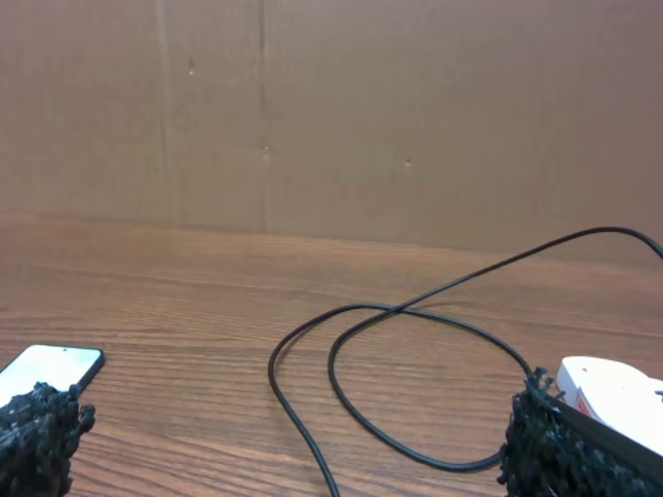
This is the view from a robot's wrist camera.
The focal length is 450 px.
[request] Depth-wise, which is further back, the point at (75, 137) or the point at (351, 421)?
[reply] The point at (75, 137)
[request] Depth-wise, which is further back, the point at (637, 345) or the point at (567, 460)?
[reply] The point at (637, 345)
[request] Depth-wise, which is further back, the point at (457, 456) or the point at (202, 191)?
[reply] The point at (202, 191)
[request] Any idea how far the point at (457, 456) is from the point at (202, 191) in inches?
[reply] Around 19.2 in
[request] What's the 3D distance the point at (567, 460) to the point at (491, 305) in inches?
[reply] Around 17.2 in
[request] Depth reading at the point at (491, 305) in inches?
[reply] Around 19.5 in
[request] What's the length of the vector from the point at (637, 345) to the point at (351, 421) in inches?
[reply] Around 11.6 in
